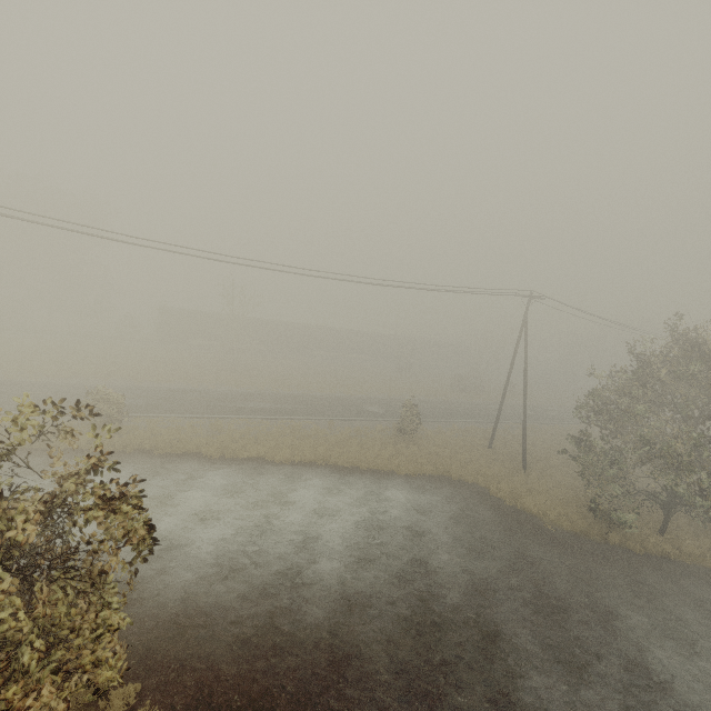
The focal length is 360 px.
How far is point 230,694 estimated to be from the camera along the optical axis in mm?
8500

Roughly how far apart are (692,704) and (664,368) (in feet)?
39.4

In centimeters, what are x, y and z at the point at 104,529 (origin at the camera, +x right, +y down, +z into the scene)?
(-421, 292, 598)

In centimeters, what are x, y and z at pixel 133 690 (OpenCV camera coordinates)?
(-514, 777, 825)

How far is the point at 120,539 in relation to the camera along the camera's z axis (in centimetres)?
613

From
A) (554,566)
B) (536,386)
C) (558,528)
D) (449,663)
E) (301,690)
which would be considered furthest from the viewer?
(536,386)

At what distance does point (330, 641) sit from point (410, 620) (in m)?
2.74

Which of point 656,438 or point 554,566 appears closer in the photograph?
point 554,566

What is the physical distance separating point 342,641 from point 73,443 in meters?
8.96

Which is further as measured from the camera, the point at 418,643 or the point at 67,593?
the point at 418,643

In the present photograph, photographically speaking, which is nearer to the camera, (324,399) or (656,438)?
(656,438)

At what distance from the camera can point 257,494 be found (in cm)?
1736

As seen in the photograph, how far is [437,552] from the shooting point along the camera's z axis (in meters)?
14.9

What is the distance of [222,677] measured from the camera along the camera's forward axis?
29.1 ft

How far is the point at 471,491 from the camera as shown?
20.8 metres

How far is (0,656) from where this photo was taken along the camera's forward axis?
5.68 m

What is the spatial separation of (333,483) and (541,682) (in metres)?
11.6

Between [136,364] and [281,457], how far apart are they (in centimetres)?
2428

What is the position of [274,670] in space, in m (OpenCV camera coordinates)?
(-2.09, 8.17, 9.22)

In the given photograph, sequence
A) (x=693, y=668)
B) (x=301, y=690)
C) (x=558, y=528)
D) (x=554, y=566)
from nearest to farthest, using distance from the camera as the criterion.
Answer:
(x=301, y=690) → (x=693, y=668) → (x=554, y=566) → (x=558, y=528)

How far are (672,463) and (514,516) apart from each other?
745 cm
